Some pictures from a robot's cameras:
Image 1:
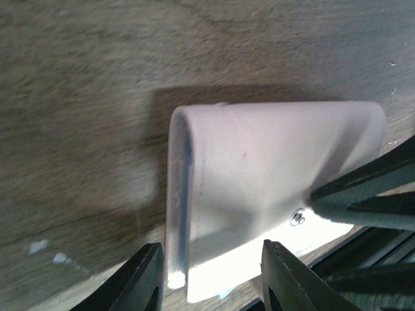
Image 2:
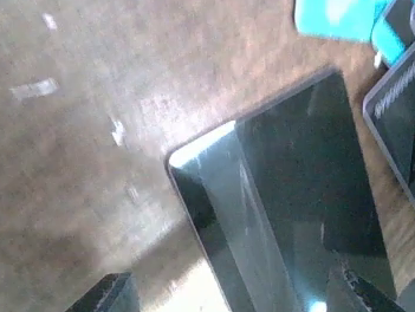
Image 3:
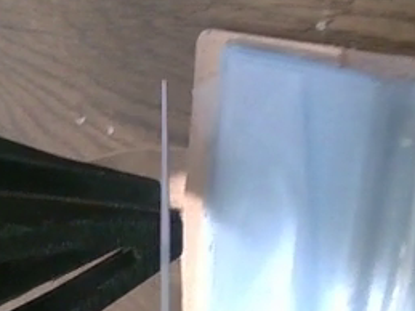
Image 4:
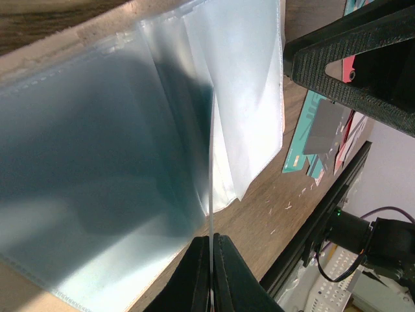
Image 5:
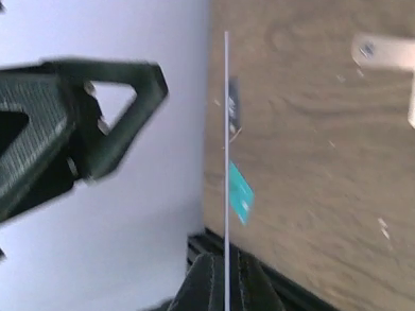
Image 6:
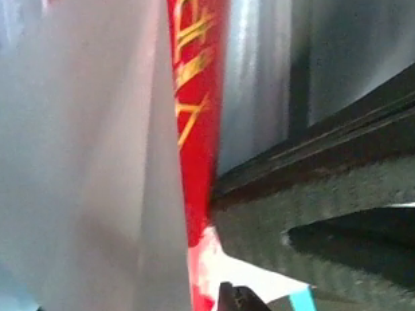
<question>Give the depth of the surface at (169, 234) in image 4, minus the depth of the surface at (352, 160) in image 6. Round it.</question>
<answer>1 in</answer>
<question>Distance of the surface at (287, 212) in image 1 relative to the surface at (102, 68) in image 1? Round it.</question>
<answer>Around 3 in</answer>
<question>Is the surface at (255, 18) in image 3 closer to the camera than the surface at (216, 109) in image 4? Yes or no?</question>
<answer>No</answer>
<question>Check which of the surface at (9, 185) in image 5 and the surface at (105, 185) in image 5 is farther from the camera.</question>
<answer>The surface at (105, 185) in image 5</answer>
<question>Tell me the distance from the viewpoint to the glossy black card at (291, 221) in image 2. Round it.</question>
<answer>Around 5 in</answer>
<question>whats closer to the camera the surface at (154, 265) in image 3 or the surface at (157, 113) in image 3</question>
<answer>The surface at (154, 265) in image 3</answer>
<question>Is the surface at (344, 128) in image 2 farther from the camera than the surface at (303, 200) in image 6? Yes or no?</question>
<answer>Yes</answer>
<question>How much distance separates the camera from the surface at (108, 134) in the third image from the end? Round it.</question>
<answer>Around 3 in</answer>
